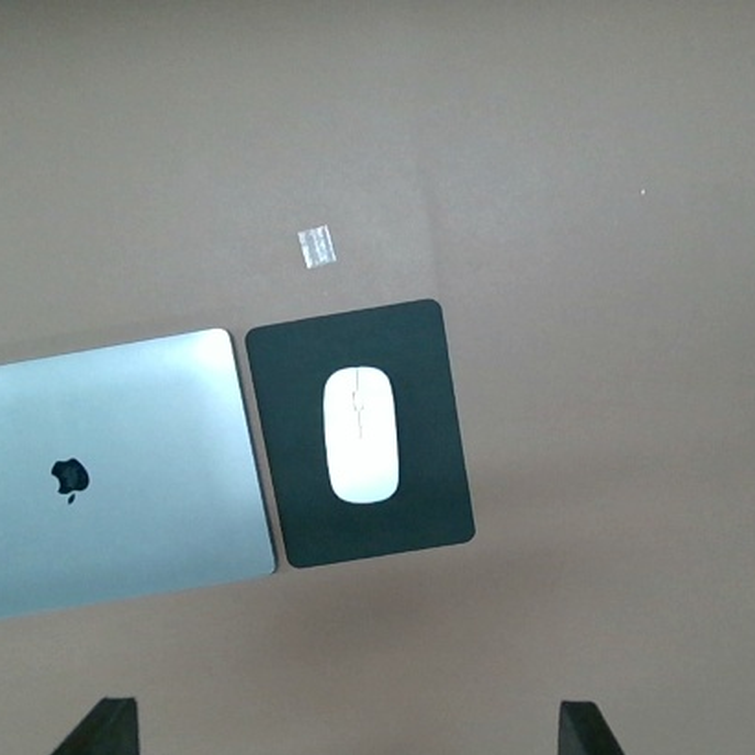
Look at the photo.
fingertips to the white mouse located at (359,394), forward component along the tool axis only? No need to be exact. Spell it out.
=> forty-three centimetres
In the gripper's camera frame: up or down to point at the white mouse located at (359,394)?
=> up
